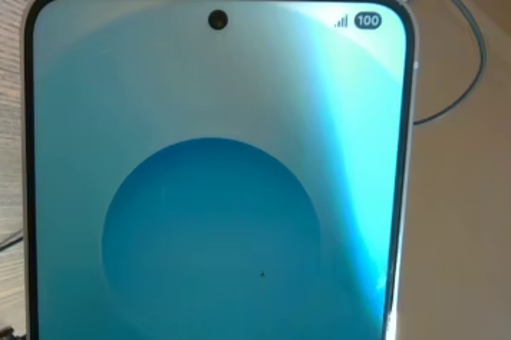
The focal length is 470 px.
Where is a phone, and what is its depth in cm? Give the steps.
Location: (220, 96)
Opposite edges: (26, 235), (399, 235)
Apparent size = 399 - 26 = 373 px
Physical size ≈ 6.8 cm
Depth = focal length * physical size / apparent size = 470 * 6.8 / 373 = 8.6 cm
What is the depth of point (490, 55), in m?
0.697
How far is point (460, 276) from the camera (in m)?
0.760
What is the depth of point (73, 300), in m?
0.086
